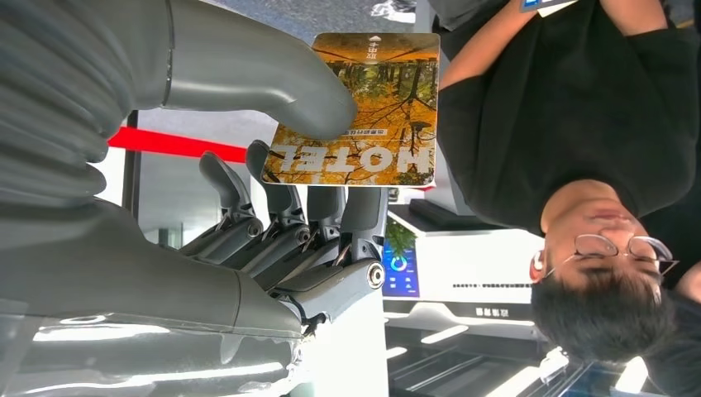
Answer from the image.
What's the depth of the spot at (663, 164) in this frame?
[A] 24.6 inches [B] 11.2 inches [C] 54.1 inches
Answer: A
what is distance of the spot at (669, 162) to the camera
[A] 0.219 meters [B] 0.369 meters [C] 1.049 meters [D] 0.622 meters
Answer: D
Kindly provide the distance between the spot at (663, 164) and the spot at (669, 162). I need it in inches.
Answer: 0.3 inches
